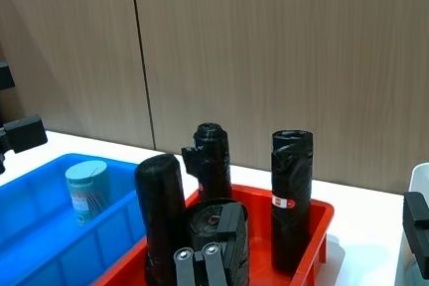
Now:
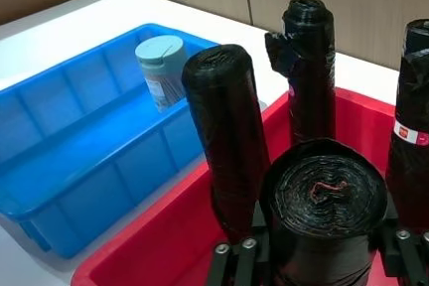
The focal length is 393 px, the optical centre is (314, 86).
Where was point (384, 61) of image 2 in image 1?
[265, 166]
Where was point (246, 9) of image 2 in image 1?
[150, 138]
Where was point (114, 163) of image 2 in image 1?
[58, 260]
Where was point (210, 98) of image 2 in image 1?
[154, 187]
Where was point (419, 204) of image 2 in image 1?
[294, 252]
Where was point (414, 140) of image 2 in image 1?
[285, 205]
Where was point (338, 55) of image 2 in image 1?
[231, 165]
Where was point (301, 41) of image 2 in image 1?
[207, 150]
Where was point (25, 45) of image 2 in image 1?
out of view
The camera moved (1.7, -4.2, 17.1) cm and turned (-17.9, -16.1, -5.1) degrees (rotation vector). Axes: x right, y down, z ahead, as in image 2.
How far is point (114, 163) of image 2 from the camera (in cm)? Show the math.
Match in image 1: (58, 260)
Lens distortion: too large to triangulate
Depth by eye ≈ 30.8 cm
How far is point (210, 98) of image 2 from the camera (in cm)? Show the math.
Match in image 1: (154, 187)
Lens distortion: small
Corrected for the turn = (154, 187) rotated by (17.9, 16.1, 5.1) degrees = (273, 50)
Disparity in x = 273 − 210 = 63 px
Pixels from centre = 273 − 314 = -41 px
Depth = (focal length × move right − pixels from centre × move ahead) ÷ disparity = (393 × 1.7 − (-41) × 17.1) ÷ 63 = (668.1 − (-701.1)) ÷ 63 = 1369.2 ÷ 63 = 21.7 cm
